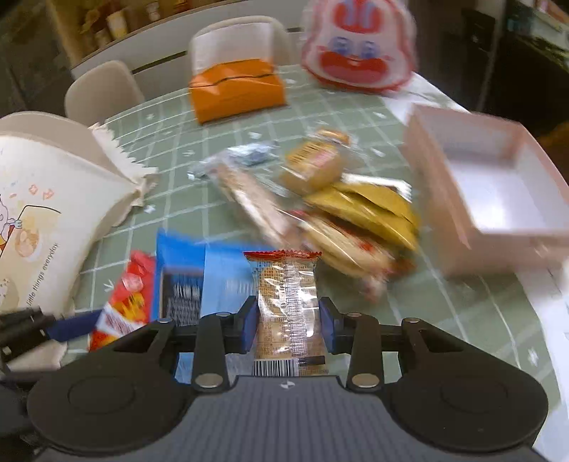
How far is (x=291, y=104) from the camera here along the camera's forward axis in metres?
0.408

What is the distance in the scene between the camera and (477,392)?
0.136ft

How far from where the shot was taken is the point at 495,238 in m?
0.156

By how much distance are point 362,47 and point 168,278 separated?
17.61 inches

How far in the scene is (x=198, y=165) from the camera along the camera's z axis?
1.099 feet

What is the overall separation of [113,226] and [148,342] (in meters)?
0.286

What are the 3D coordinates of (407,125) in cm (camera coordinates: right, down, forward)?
(15.5, -14.1, 28.7)

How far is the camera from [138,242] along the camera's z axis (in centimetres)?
27.2

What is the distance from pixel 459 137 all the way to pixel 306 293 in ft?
1.043

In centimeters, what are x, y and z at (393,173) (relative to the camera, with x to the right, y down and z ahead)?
(12.9, -7.5, 29.0)

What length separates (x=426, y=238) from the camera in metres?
0.235

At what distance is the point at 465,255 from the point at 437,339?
146 millimetres

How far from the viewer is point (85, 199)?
253mm

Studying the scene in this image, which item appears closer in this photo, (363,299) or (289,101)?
(363,299)

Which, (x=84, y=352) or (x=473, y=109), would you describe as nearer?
(x=84, y=352)

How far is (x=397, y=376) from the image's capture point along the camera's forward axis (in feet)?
0.512

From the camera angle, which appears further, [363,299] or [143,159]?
[143,159]

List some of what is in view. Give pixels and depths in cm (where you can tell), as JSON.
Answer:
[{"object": "worktop", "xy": [444, 313], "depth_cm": 18.9}, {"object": "clear cracker packet", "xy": [287, 305]}]
